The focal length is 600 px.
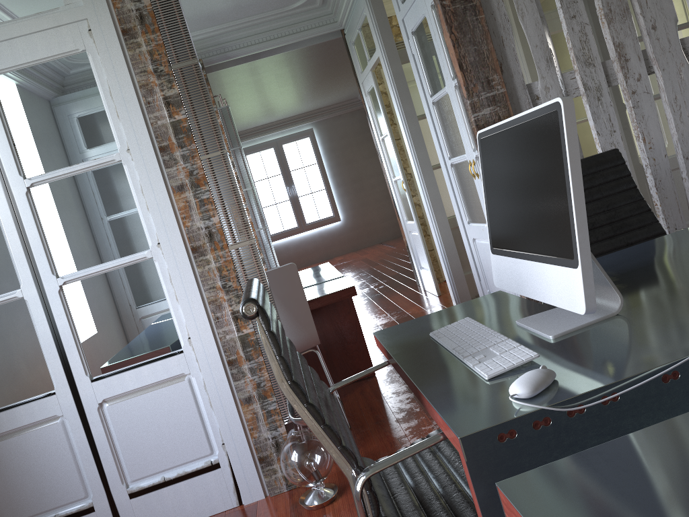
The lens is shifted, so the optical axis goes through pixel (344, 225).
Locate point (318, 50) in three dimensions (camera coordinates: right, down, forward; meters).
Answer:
(-0.33, -2.20, 7.52)

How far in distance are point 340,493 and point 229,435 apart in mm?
535

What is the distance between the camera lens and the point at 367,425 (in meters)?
3.06

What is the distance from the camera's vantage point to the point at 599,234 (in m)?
2.27

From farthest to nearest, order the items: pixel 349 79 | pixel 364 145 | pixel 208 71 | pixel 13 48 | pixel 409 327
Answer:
pixel 364 145 → pixel 349 79 → pixel 208 71 → pixel 13 48 → pixel 409 327

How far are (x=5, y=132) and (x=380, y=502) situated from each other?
2108 millimetres

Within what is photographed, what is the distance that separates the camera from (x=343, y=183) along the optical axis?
12.4 m

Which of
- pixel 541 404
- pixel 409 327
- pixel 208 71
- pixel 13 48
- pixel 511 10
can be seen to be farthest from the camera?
pixel 208 71

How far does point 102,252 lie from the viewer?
2533 millimetres

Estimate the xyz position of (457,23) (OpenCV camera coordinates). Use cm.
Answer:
(48, -87, 256)

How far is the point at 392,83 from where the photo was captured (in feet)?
15.9

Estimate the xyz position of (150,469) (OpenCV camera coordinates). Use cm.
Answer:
(-84, 105, 256)

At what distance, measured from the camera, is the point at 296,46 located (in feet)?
20.6

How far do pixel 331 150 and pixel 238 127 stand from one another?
2.00 meters

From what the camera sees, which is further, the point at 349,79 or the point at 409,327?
the point at 349,79

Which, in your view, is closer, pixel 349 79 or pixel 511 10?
pixel 511 10

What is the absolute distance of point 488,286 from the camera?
4.03m

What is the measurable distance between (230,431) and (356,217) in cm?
990

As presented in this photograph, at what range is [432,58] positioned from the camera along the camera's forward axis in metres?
3.75

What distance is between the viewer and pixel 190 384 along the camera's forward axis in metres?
2.58

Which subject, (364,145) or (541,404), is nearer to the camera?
(541,404)

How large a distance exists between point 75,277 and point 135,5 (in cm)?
117

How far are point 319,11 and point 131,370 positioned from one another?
4.38 metres
